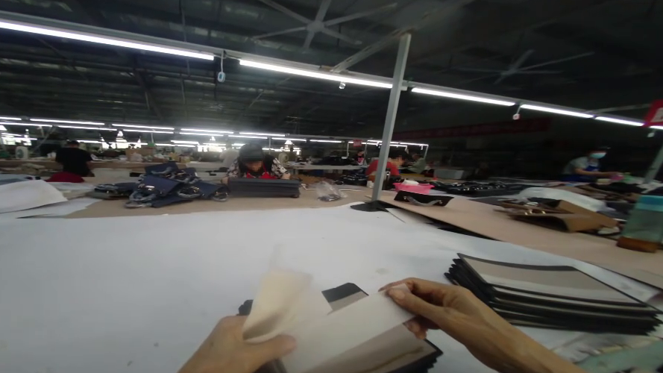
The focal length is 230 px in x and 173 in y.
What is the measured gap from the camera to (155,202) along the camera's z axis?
922 mm

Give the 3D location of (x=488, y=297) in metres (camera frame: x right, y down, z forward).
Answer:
(0.257, 0.254, 0.471)

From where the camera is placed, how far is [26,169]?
2.954m

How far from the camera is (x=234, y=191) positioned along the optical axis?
1.328 meters

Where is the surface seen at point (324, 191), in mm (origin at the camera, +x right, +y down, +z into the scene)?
(-60, 45, 1493)

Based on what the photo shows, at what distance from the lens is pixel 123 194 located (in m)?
1.031

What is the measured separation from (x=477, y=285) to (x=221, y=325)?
1.595 feet

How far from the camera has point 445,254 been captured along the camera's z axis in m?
0.722

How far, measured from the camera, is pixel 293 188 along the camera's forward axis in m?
1.508

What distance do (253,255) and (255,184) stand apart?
3.044 feet

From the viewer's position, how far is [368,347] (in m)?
0.247

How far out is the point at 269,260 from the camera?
1.822 feet

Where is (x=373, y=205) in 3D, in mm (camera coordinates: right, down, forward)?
(191, 132, 1264)

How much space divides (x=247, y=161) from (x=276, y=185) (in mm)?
315

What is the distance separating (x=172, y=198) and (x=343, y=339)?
1101 millimetres

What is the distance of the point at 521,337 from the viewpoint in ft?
0.762
